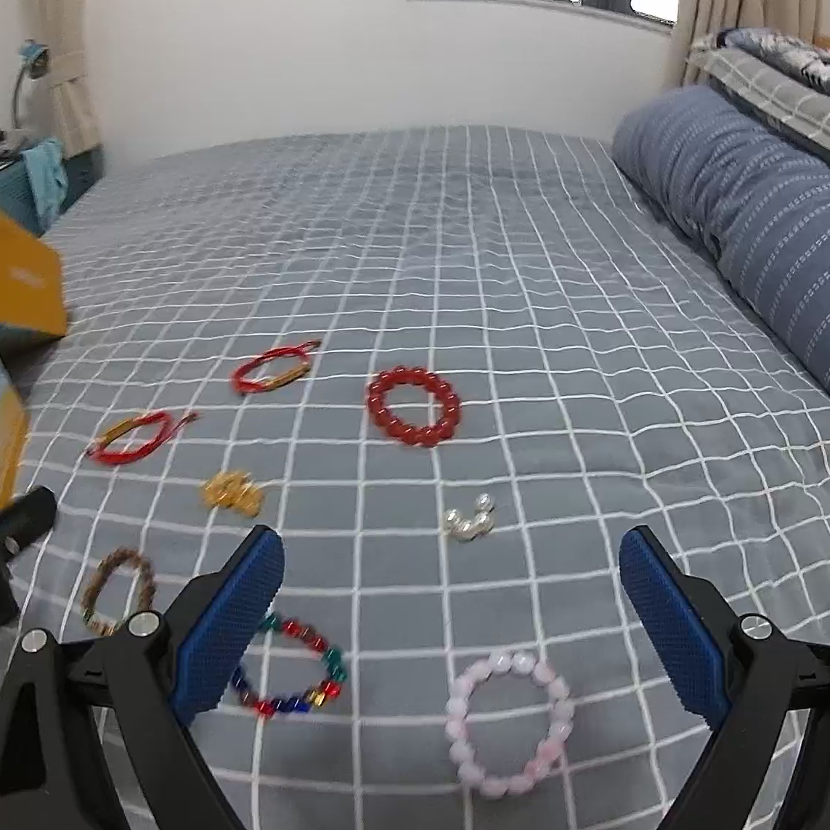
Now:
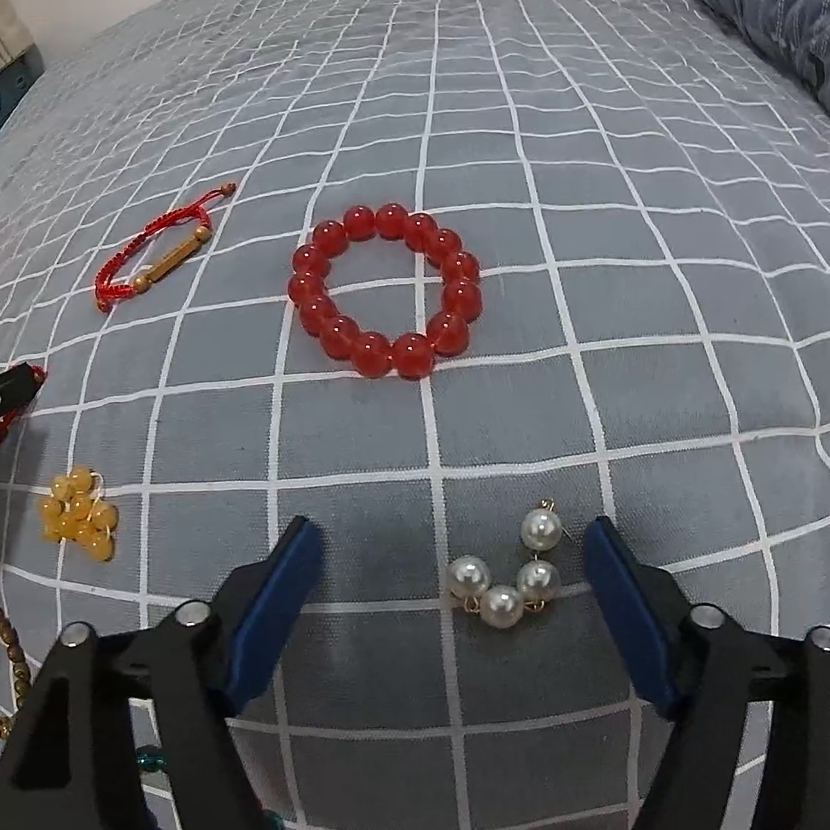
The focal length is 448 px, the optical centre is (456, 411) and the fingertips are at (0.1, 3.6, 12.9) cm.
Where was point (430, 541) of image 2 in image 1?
[434, 506]
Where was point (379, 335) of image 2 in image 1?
[412, 427]
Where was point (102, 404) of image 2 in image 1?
[251, 443]
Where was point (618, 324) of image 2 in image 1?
[525, 426]
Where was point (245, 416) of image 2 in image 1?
[345, 455]
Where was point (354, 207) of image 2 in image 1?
[396, 366]
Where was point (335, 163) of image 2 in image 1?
[382, 338]
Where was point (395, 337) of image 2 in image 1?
[420, 428]
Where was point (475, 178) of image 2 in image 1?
[460, 355]
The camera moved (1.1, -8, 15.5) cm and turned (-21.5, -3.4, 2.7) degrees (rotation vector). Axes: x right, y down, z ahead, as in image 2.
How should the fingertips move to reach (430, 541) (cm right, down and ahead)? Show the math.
Same point in image 1: (434, 506)
Lens distortion: small
Without the rotation = (434, 506) rotated by (21.5, 3.4, -2.7) degrees = (461, 336)
Shift in y = 336 - 541 = -205 px
Pixels from centre = 336 - 411 = -75 px
Depth = (focal length * move down - pixels from centre * move ahead) / shift = (448 * (-8) - (-75) * 15.5) / (-205) = (-3584 - (-1162.5)) / (-205) = -2421.5 / (-205) = 11.8 cm
Right of the camera = (x - centre x) * depth / focal length = (430 - 456) * 11.8 / 448 = -0.7 cm
Down from the camera = (y - centre y) * depth / focal length = (541 - 411) * 11.8 / 448 = 3.4 cm
From the fingertips = (right, down, depth) - fingertips = (-0.7, 3.4, 11.8) - (0.1, 3.6, 12.9) = (-0.8, -0.2, -1.1) cm
Is that point where the fingertips would close? yes
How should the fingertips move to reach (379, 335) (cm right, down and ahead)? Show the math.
Same point in image 1: (412, 427)
Lens distortion: small
Without the rotation = (412, 427) rotated by (21.5, 3.4, -2.7) degrees = (434, 255)
Shift in y = 255 - 335 = -80 px
Pixels from centre = 255 - 411 = -156 px
Depth = (focal length * move down - pixels from centre * move ahead) / shift = (448 * (-8) - (-156) * 15.5) / (-80) = (-3584 - (-2418)) / (-80) = -1166 / (-80) = 14.6 cm
Right of the camera = (x - centre x) * depth / focal length = (379 - 456) * 14.6 / 448 = -2.5 cm
Down from the camera = (y - centre y) * depth / focal length = (335 - 411) * 14.6 / 448 = -2.5 cm
From the fingertips = (right, down, depth) - fingertips = (-2.5, -2.5, 14.6) - (0.1, 3.6, 12.9) = (-2.6, -6.1, 1.7) cm
Is that point where the fingertips would close? no
